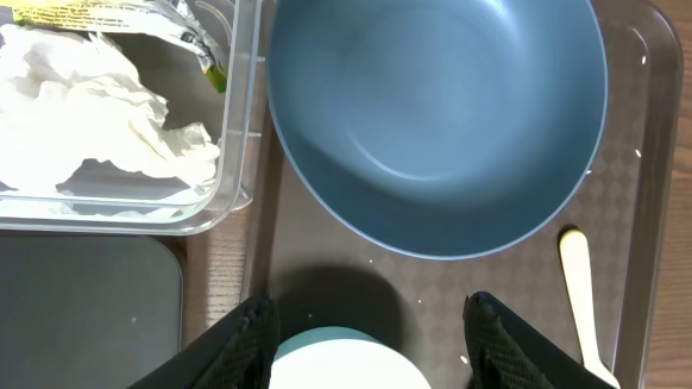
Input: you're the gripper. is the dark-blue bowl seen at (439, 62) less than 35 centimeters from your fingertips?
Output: Yep
